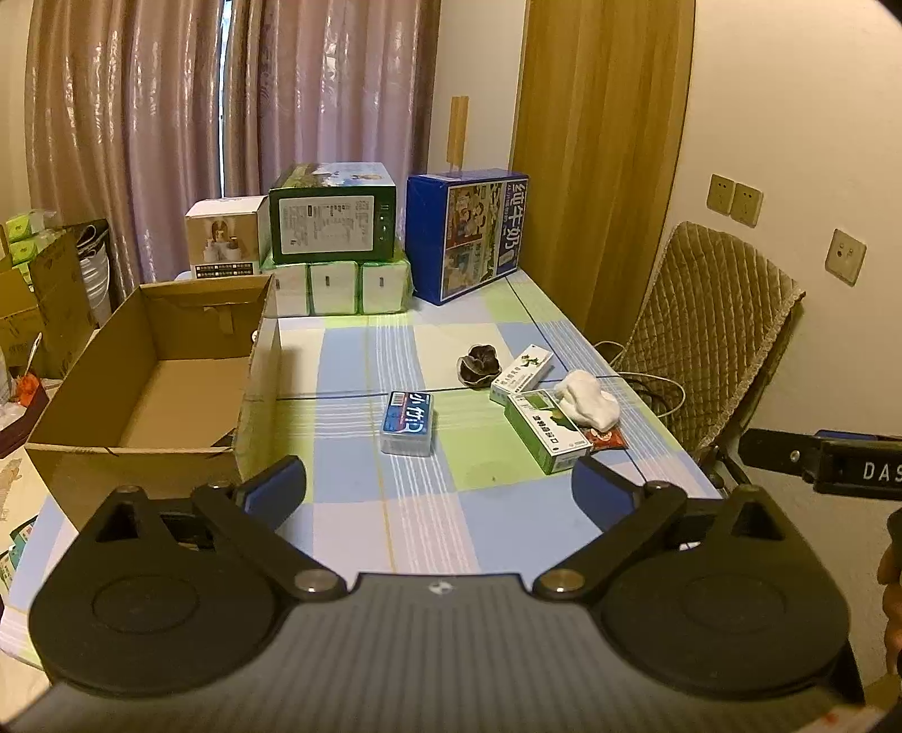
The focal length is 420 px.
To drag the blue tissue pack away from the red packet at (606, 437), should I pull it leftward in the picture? yes
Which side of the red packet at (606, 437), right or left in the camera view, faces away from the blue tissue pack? right
